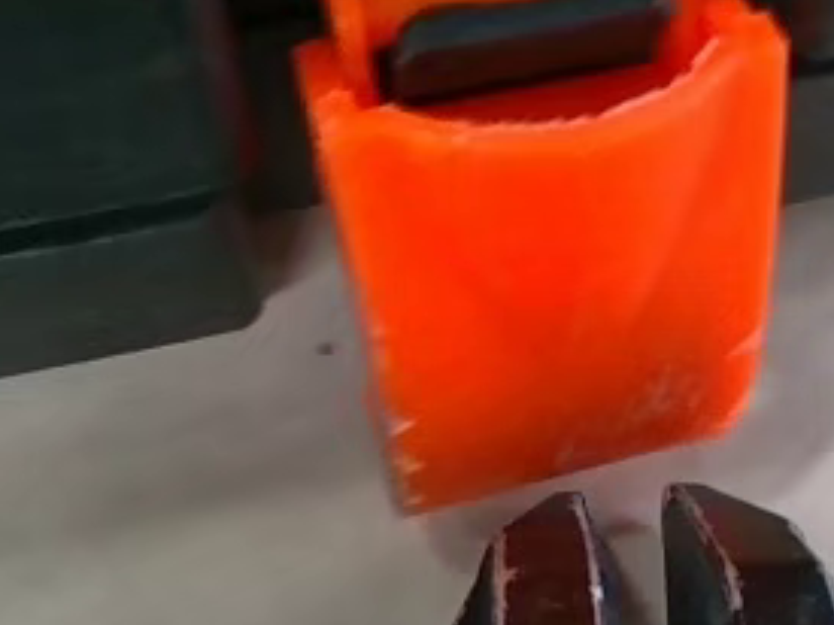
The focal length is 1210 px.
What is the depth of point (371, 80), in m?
0.07
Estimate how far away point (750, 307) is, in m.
0.09
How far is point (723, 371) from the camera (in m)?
0.10
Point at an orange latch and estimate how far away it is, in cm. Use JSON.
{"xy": [556, 238], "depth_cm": 7.8}
